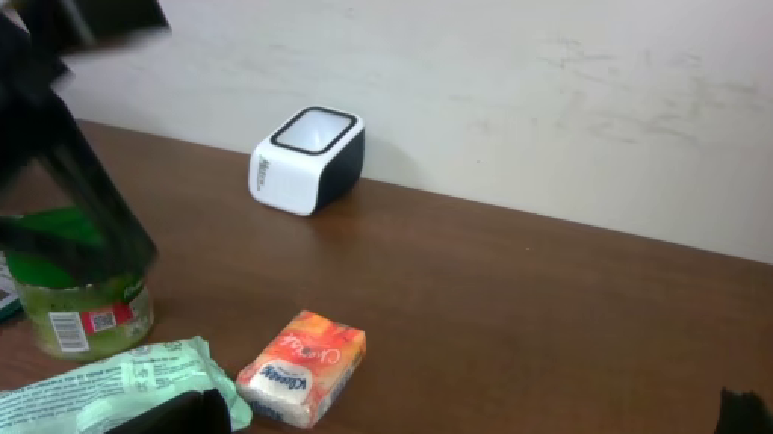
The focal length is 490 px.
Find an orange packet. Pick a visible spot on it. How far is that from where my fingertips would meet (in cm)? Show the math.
Where the fingertips would meet: at (457, 423), depth ≈ 9.5 cm
Orange packet: at (292, 381), depth ≈ 29.6 cm
Forward = object depth - fingertip depth = 29.6 - 9.5 = 20.1 cm
Right of the fingertips ≈ -10.0 cm
Down from the fingertips ≈ 4.9 cm
Total distance = sqrt(forward^2 + right^2 + down^2) = sqrt(20.1^2 + (-10.0)^2 + 4.9^2) = 23.0 cm
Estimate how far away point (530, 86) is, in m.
0.567
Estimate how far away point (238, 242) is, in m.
0.476
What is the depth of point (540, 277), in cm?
49.7
